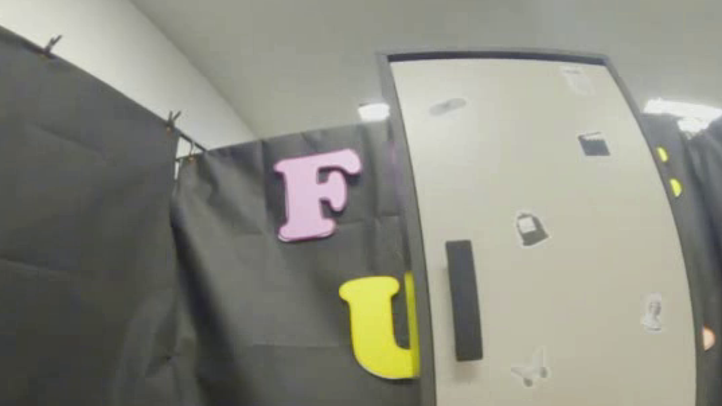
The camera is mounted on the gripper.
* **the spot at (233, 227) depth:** 48.4 in
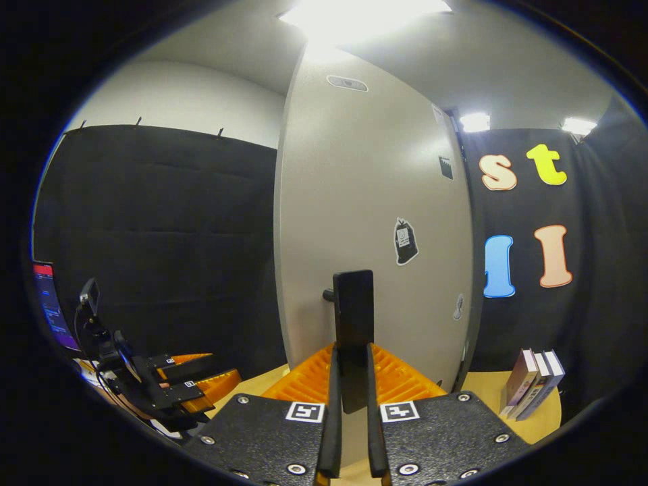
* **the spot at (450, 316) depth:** 10.7 in
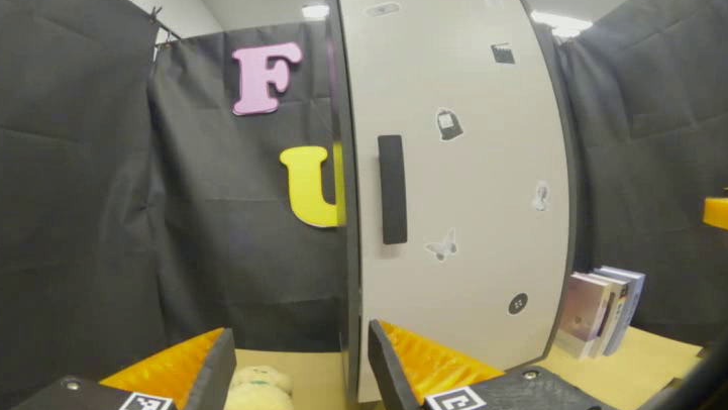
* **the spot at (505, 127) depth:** 16.3 in
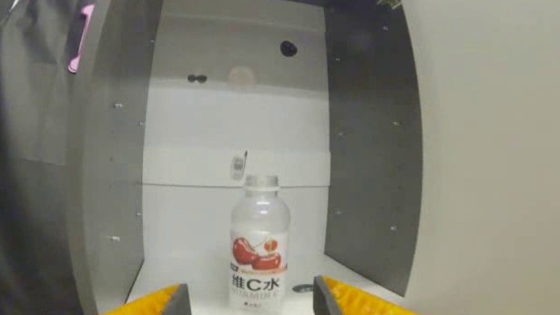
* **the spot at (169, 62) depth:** 18.2 in
